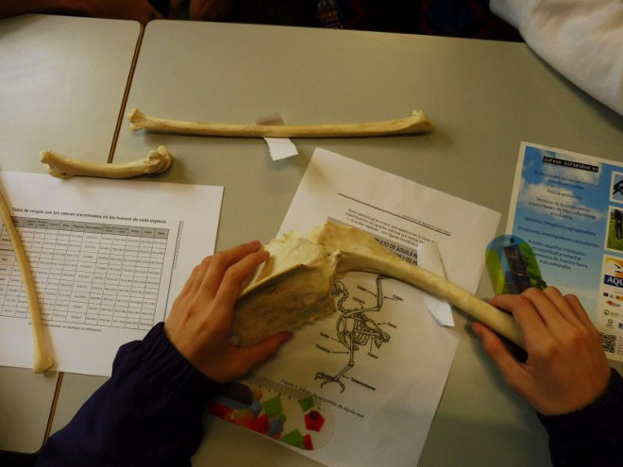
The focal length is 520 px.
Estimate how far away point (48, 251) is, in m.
0.552
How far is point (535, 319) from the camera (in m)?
0.490
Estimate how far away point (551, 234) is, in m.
0.545
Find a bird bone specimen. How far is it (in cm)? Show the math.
Location: (283, 131)
Edges: (130, 125), (430, 128)
Apparent size = sqrt((430 - 130)^2 + (128 - 125)^2) = 300 px
Actual size: about 33.5 cm
Depth = focal length * actual size / apparent size = 520 * 33.5 / 300 = 58.1 cm
